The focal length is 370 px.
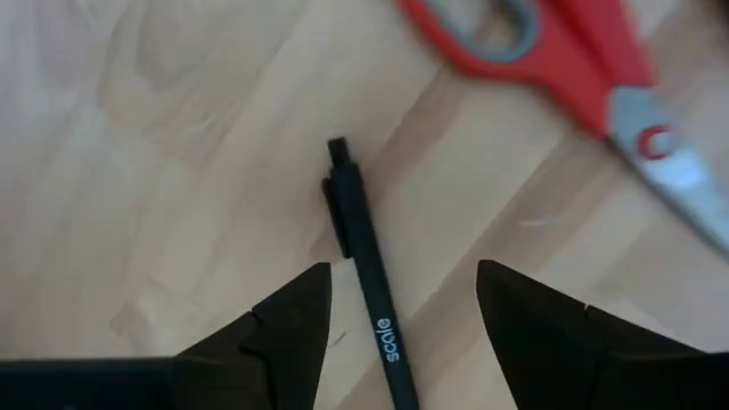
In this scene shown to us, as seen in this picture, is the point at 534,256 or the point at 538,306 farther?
the point at 534,256

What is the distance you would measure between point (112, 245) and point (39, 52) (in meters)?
0.07

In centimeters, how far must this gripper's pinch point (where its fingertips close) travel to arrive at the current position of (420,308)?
3.2

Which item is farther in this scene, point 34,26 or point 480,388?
point 480,388

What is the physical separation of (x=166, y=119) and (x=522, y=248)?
0.13 m

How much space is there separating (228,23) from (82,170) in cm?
7.0

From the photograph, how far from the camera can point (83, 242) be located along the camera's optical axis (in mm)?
129

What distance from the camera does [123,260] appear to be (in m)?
0.13

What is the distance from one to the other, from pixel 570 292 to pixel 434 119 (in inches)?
3.15

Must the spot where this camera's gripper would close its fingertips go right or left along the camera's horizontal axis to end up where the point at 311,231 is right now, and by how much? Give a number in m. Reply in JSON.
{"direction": "left", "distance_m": 0.029}

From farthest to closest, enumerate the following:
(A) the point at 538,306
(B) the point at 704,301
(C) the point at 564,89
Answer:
(B) the point at 704,301
(C) the point at 564,89
(A) the point at 538,306

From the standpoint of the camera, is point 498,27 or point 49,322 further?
point 49,322

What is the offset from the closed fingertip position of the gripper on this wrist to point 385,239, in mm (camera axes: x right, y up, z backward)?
(-4, 9, -19)

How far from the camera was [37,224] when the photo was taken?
127mm

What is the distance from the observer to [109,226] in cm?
12.7

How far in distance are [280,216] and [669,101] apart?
0.435 feet

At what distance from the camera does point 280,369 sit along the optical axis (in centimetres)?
6.4

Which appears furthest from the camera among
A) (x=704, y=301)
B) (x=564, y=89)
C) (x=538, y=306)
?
(x=704, y=301)

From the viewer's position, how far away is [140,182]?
0.406 feet

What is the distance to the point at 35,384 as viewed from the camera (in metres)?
0.04

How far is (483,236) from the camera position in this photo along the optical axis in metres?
0.13

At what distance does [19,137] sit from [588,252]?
0.20 meters

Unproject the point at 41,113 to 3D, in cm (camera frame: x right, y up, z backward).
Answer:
(-10.6, 3.1, -11.8)

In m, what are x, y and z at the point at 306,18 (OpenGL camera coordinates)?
(-0.018, 0.058, -0.112)

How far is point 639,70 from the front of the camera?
0.11 m

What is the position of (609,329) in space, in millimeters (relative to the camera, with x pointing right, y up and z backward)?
(43, -21, -64)

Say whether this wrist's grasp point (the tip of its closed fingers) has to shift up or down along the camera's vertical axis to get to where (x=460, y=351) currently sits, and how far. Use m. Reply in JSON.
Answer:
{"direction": "down", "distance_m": 0.034}
